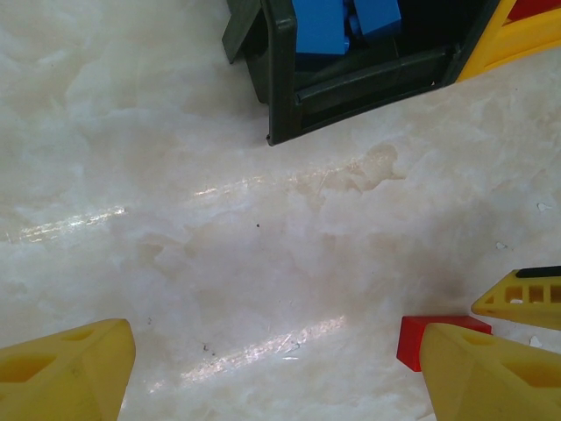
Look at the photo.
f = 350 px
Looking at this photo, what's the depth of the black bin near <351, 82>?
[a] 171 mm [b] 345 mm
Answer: [a]
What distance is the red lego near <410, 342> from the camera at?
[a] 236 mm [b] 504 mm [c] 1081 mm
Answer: [a]
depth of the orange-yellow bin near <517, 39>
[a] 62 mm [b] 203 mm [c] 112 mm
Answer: [b]
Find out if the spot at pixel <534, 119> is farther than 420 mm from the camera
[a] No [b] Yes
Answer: [a]
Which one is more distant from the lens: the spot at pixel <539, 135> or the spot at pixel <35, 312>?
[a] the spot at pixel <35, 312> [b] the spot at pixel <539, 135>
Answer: [b]
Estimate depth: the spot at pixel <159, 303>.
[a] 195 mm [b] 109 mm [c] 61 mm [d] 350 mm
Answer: [a]
